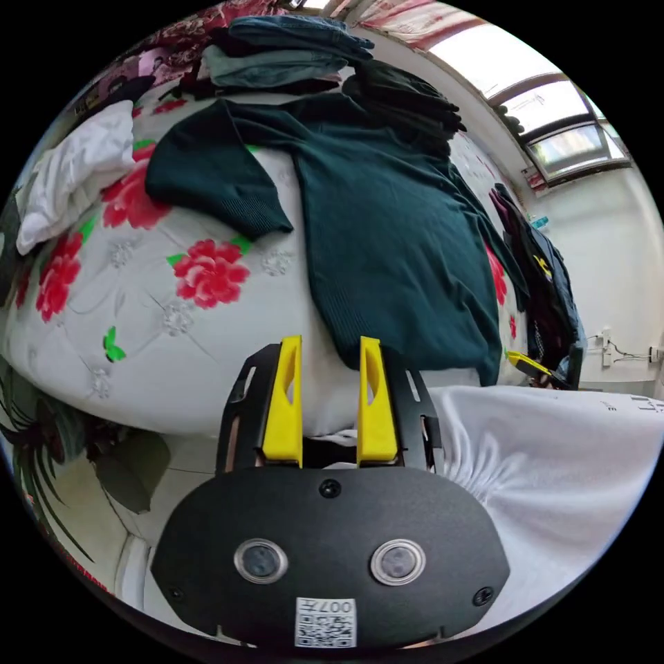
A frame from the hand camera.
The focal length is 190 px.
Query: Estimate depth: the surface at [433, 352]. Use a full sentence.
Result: The camera sees the surface at [433, 352] at a depth of 32.0 cm.
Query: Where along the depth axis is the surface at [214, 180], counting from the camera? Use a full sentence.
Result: From the viewpoint of this photo, the surface at [214, 180] is 19.1 cm away.
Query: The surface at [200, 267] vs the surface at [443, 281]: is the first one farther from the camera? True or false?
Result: False
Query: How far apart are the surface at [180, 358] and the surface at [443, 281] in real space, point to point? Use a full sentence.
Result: The direct distance between the surface at [180, 358] and the surface at [443, 281] works out to 47.0 cm.
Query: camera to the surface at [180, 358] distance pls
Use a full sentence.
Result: Relative to the camera, the surface at [180, 358] sits at a depth of 18.7 cm.
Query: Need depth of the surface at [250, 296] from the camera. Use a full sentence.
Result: The surface at [250, 296] sits 23.2 cm from the camera.
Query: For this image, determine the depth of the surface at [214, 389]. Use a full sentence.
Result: Measured from the camera, the surface at [214, 389] is 20.1 cm away.
